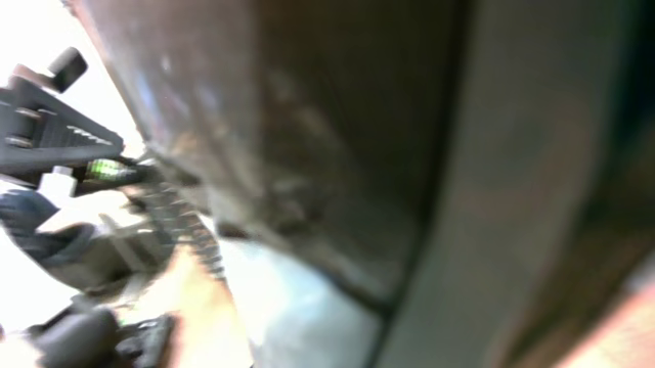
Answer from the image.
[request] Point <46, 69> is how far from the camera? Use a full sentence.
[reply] The estimated depth of point <46, 69> from the camera is 293 mm.
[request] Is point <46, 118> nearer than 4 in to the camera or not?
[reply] no
